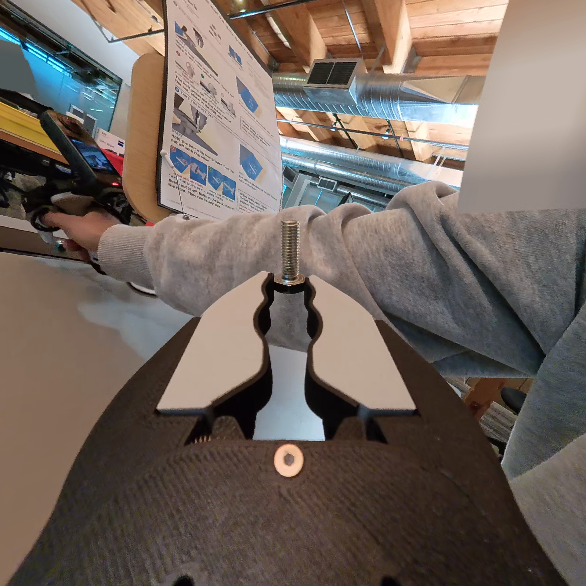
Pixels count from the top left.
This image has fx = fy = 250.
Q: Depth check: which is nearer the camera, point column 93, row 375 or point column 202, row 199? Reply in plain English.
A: Point column 93, row 375.
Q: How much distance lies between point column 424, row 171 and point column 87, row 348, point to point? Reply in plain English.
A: roughly 5520 mm
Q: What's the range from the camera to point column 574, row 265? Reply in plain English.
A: Close to 158 mm.
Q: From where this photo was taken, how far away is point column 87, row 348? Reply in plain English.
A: Depth: 246 mm.
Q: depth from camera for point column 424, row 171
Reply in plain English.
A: Estimated at 4530 mm.
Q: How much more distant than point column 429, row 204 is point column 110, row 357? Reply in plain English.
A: Close to 52 mm.
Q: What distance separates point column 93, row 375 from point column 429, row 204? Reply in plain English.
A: Close to 323 mm.
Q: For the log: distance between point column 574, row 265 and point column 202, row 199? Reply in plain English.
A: That's roughly 430 mm.
